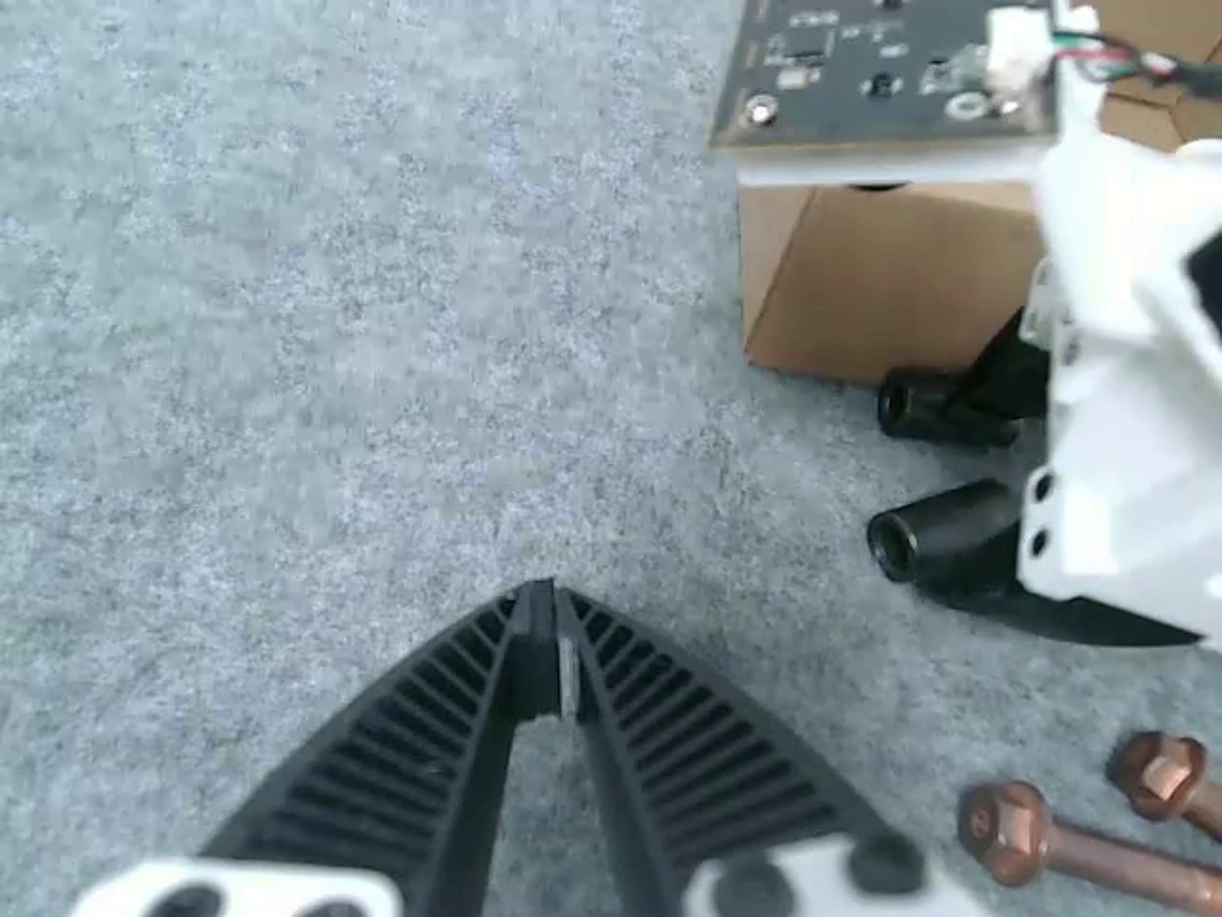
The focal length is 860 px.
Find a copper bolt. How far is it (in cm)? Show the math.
Position in the image: (1159, 772)
Endpoints: (1162, 821), (1186, 738)
Size in pixels = sqrt((1186 - 1162)^2 + (821 - 738)^2) = 86 px
True size ≈ 1.8 cm
Distance from the camera = focal length * true size / size in pixels = 860 * 1.8 / 86 = 18.0 cm
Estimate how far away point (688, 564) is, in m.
0.208
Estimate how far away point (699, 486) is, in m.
0.222
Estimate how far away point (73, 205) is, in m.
0.240
